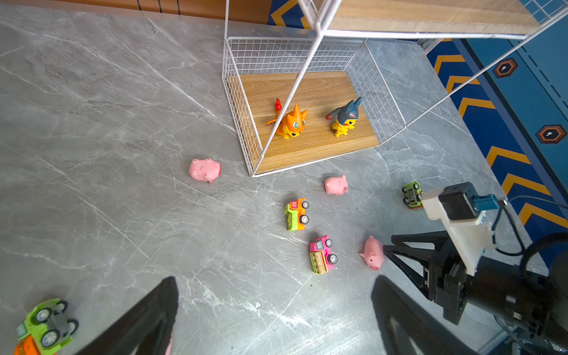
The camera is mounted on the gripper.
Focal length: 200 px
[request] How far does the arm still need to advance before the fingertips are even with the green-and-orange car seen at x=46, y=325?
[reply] 5.3 centimeters ahead.
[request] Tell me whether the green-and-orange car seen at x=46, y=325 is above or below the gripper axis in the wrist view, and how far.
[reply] Should be 12.4 centimeters down.
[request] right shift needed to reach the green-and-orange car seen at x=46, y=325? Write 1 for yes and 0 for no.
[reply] 0
